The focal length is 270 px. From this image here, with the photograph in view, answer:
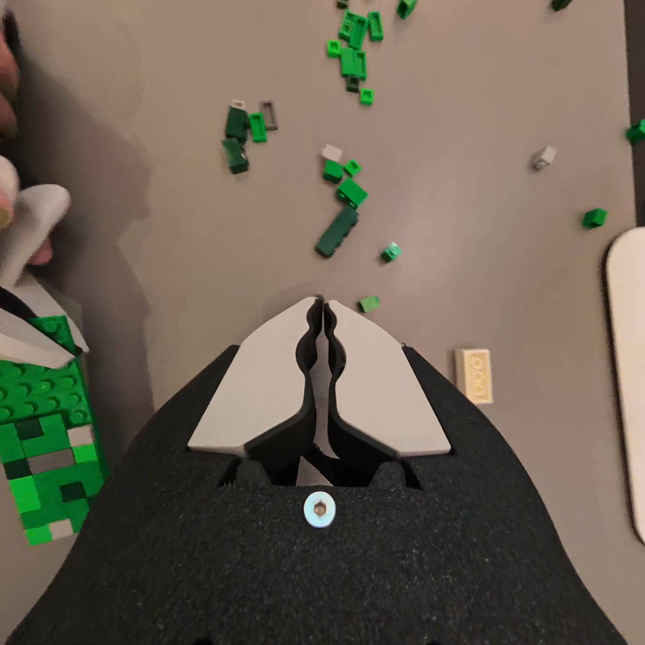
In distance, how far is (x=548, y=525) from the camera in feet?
0.17

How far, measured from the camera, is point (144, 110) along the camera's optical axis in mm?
156

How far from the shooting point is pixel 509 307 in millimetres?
181

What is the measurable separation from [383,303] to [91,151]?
18.9 cm

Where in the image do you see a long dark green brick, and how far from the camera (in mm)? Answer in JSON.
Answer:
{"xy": [337, 232], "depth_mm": 160}

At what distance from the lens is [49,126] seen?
15.0 cm

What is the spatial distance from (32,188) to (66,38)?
110 mm

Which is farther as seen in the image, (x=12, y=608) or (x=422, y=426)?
(x=12, y=608)

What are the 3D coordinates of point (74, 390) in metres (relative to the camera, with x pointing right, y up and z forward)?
(-0.107, -0.029, 0.116)

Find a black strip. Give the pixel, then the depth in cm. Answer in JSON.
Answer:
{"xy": [635, 70], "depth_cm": 19.3}

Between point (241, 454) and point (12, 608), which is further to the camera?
point (12, 608)

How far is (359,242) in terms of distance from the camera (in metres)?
0.17

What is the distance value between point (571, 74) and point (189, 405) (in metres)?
0.31

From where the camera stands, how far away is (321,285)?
167 mm

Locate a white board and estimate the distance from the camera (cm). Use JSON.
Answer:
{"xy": [628, 349], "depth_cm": 18.5}

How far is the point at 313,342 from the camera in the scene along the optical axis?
102 millimetres

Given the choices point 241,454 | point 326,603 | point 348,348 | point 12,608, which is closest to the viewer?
point 326,603

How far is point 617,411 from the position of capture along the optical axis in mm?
188

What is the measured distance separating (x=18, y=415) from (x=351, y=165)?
0.20 meters

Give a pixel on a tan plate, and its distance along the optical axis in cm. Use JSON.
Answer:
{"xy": [474, 376], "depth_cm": 16.6}

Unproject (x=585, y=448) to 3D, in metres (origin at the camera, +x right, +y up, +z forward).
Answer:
(0.179, -0.086, 0.185)
